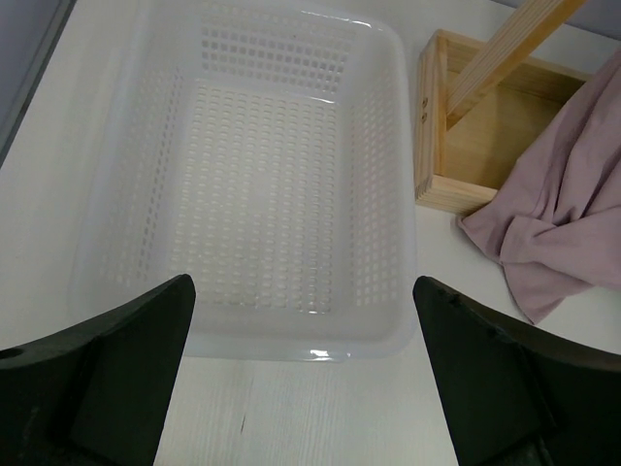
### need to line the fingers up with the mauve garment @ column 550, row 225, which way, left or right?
Confirmed: right.

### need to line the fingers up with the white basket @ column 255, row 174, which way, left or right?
Confirmed: left.

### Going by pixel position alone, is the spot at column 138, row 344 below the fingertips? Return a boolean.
True.

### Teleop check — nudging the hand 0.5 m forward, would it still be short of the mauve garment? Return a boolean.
False

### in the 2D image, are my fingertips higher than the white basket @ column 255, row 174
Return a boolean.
False.

